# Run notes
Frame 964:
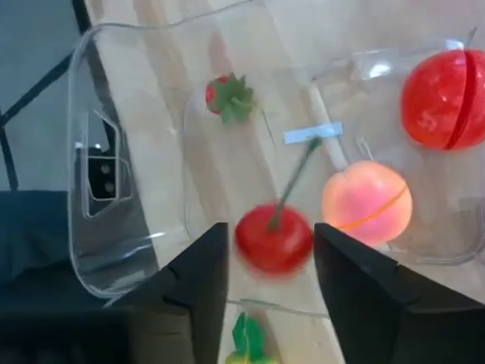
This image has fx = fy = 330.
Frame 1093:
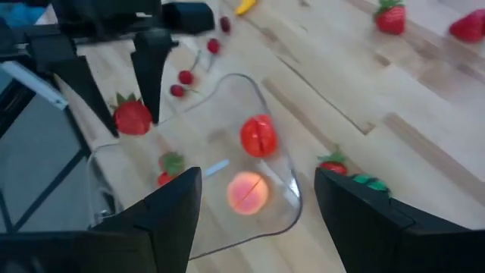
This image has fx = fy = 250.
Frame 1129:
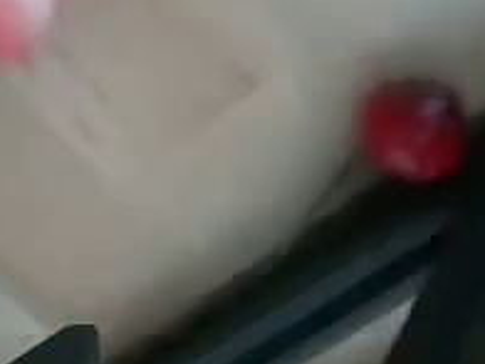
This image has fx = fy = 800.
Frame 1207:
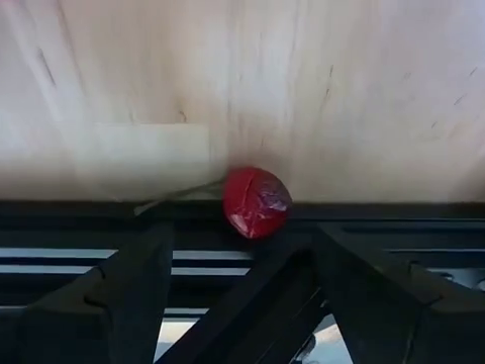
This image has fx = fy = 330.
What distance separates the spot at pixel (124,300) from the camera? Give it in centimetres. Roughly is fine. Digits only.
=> 6
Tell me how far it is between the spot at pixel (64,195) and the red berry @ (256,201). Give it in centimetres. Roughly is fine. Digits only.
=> 7
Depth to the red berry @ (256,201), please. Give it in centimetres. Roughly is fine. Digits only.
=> 10
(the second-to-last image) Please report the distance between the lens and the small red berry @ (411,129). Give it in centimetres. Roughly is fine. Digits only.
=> 17
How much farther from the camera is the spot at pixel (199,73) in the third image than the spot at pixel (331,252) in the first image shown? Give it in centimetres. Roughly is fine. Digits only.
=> 9
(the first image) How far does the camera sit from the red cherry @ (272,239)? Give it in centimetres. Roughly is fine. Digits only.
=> 10
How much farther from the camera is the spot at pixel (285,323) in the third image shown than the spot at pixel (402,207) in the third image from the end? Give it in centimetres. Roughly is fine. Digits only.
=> 12
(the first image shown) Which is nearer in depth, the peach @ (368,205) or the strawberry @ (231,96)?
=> peach
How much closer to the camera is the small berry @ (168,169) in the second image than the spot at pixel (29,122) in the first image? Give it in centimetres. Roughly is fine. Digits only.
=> 144
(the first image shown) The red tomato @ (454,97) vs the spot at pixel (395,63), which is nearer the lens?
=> red tomato @ (454,97)
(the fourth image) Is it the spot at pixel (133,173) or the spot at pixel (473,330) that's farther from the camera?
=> spot at pixel (133,173)
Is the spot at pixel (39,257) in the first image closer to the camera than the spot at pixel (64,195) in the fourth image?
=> no
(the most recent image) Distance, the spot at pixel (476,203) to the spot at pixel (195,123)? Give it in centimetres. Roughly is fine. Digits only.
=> 11
